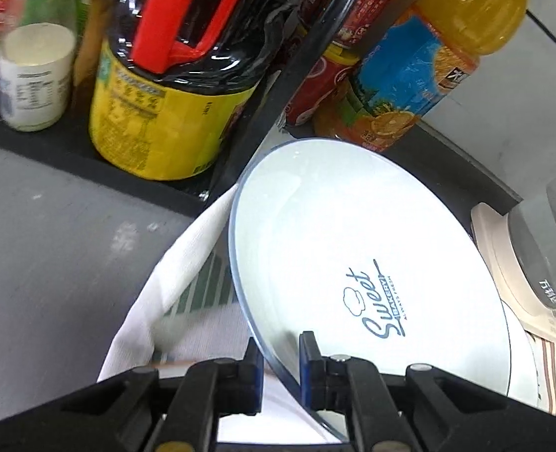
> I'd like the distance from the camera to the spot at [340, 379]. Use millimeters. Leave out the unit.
102
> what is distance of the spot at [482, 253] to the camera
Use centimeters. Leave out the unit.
39.5
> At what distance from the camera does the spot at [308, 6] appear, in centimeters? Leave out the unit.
27.1
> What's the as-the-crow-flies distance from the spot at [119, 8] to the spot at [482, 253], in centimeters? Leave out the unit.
43.0
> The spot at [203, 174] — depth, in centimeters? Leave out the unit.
24.1
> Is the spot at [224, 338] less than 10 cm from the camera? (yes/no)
No.
